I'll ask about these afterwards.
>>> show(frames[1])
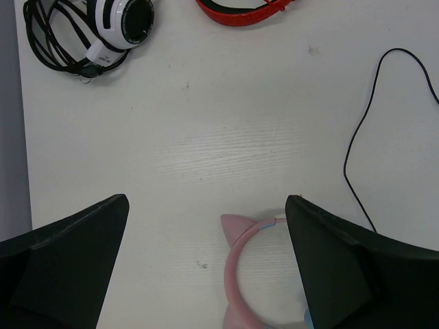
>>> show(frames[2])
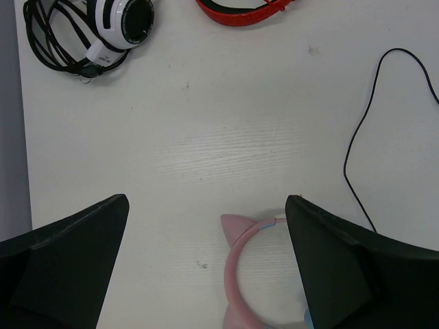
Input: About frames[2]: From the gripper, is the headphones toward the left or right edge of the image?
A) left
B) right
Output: A) left
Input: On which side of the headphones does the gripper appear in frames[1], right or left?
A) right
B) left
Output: A) right
